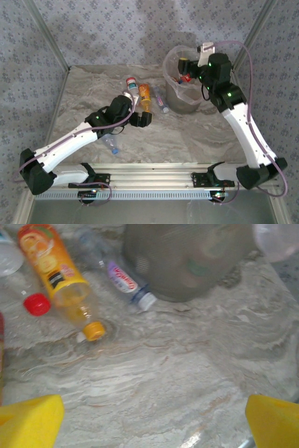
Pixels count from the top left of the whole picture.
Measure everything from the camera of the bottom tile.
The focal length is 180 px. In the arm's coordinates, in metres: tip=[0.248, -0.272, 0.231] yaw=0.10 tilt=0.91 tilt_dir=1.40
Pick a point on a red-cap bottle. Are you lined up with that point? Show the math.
Red-cap bottle: at (36, 304)
Going straight down, the gripper lands at: (110, 413)
Gap right in the image ≈ -0.121 m
Gap up in the image ≈ 0.139 m
Image right, in the arm's axes = (cos(yaw), sin(yaw)) = (cos(0.10), sin(0.10)) = (0.995, 0.100)
Image up, in the arm's axes = (-sin(yaw), cos(yaw)) = (-0.100, 0.995)
Move = gap right · image right + gap up · image up = -0.121 · (0.995, 0.100) + 0.139 · (-0.100, 0.995) = (-0.134, 0.126) m
Goal = tip + move = (0.248, -0.272) + (-0.134, 0.126) = (0.114, -0.146) m
Length of the move = √((-0.134)² + 0.126²) = 0.184 m
Lined up (within 0.02 m)? 0.184 ≥ 0.02, so no
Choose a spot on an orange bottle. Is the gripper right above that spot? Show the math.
Orange bottle: at (59, 275)
Going straight down, the gripper lands at: (110, 413)
Gap right in the image ≈ -0.097 m
Gap up in the image ≈ 0.182 m
Image right, in the arm's axes = (cos(yaw), sin(yaw)) = (cos(0.10), sin(0.10)) = (0.995, 0.100)
Image up, in the arm's axes = (-sin(yaw), cos(yaw)) = (-0.100, 0.995)
Move = gap right · image right + gap up · image up = -0.097 · (0.995, 0.100) + 0.182 · (-0.100, 0.995) = (-0.115, 0.171) m
Goal = tip + move = (0.248, -0.272) + (-0.115, 0.171) = (0.133, -0.101) m
Length of the move = √((-0.115)² + 0.171²) = 0.206 m
Lined up (within 0.02 m)? 0.206 ≥ 0.02, so no
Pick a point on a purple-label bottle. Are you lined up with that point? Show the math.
Purple-label bottle: at (124, 280)
Going straight down, the gripper lands at: (110, 413)
Gap right in the image ≈ -0.001 m
Gap up in the image ≈ 0.205 m
Image right, in the arm's axes = (cos(yaw), sin(yaw)) = (cos(0.10), sin(0.10)) = (0.995, 0.100)
Image up, in the arm's axes = (-sin(yaw), cos(yaw)) = (-0.100, 0.995)
Move = gap right · image right + gap up · image up = -0.001 · (0.995, 0.100) + 0.205 · (-0.100, 0.995) = (-0.021, 0.204) m
Goal = tip + move = (0.248, -0.272) + (-0.021, 0.204) = (0.227, -0.068) m
Length of the move = √((-0.021)² + 0.204²) = 0.205 m
Lined up (within 0.02 m)? 0.205 ≥ 0.02, so no
